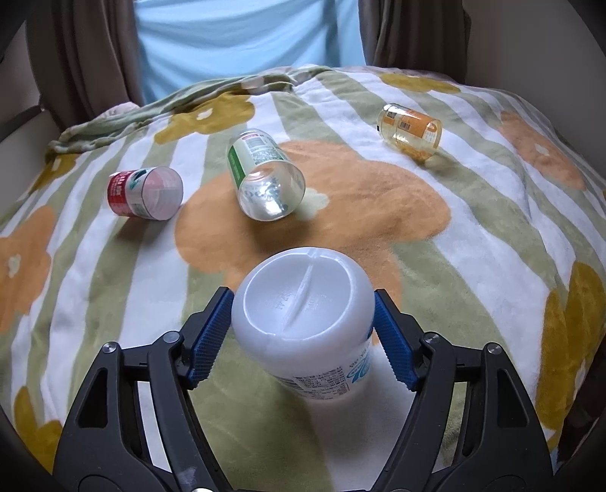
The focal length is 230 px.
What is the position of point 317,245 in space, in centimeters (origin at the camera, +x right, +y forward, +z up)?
(1.2, 18.9, -1.0)

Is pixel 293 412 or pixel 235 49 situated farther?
pixel 235 49

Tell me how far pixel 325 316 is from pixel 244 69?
3.706 feet

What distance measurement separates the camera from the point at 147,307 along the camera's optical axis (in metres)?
0.158

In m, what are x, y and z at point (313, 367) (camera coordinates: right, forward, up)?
(0.004, 0.070, -0.045)

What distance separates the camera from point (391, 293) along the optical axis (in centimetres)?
15.3

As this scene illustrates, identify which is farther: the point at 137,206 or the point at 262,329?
the point at 137,206

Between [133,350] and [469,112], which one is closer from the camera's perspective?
[133,350]

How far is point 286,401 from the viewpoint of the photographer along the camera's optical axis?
111 millimetres

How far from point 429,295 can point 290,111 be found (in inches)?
16.04

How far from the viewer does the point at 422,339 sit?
7.0 centimetres

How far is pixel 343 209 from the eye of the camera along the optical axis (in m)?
0.215

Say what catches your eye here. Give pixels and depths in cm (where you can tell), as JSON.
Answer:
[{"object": "clear green-labelled cup", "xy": [265, 173]}, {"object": "red-labelled cup", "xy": [146, 193], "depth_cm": 19.8}, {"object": "clear orange-labelled cup", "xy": [410, 128]}, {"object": "fleece blanket", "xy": [473, 242], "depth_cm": 16.6}]

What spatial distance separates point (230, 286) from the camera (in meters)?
0.170

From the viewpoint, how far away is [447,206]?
0.202m

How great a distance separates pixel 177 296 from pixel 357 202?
0.182 m

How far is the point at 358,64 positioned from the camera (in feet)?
3.082

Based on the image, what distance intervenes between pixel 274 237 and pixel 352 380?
0.446 feet
